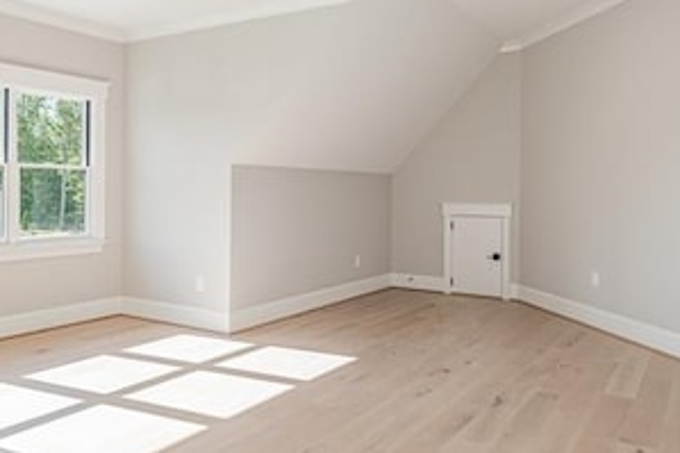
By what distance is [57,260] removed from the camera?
16.2 feet

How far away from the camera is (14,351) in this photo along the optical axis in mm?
4221

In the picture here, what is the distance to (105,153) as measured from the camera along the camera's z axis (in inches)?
204

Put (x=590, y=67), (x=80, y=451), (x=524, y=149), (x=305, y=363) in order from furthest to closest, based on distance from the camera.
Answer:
(x=524, y=149), (x=590, y=67), (x=305, y=363), (x=80, y=451)

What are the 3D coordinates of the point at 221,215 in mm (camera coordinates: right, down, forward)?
(-964, -110, 4847)

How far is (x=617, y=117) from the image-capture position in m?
4.55

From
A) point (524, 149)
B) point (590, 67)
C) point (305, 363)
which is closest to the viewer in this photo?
point (305, 363)

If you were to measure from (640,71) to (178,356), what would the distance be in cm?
396

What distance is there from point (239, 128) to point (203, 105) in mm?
406

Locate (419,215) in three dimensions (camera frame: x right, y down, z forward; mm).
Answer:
(949, -156, 6884)

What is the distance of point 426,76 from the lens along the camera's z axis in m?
5.45

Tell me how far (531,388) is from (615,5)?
10.1 feet

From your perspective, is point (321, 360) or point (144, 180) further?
point (144, 180)

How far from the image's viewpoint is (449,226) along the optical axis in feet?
21.8

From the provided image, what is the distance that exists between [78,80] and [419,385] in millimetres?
3672

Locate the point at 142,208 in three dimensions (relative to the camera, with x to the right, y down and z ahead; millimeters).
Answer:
(-1750, -181, 5265)

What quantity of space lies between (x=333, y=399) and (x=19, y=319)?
277 centimetres

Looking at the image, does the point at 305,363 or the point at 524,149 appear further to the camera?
the point at 524,149

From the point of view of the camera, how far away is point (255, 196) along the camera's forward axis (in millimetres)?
5087

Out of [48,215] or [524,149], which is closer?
[48,215]

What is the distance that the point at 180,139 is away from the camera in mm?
4967

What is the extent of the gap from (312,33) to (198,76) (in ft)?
3.86

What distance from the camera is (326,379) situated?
146 inches
